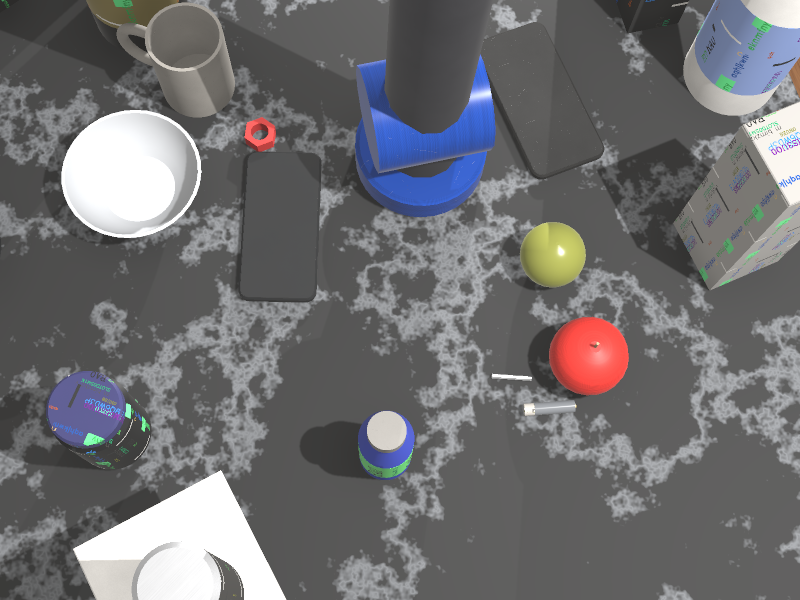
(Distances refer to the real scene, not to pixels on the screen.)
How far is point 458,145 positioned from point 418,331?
170 millimetres

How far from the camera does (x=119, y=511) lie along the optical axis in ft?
3.046

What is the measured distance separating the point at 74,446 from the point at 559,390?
403 mm

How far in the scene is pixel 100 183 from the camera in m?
1.008

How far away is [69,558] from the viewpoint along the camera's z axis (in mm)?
916

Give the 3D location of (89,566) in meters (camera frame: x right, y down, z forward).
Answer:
(-0.220, 0.189, 0.796)

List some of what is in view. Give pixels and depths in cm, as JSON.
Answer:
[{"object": "box", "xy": [747, 201], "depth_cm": 86.3}, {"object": "mug", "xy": [185, 47], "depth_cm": 103.6}]

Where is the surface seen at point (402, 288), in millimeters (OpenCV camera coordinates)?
(2, -10, 991)

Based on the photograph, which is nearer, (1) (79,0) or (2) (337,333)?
(2) (337,333)

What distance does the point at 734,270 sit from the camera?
956 millimetres

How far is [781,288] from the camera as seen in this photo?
0.999 metres

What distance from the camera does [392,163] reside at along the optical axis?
913 millimetres

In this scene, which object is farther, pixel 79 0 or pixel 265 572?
pixel 79 0

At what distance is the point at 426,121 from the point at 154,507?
355mm

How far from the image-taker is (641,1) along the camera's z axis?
3.341 feet

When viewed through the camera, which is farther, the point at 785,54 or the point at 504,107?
the point at 504,107

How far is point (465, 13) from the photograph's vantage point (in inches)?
27.80

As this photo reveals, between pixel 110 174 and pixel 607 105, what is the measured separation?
462 millimetres
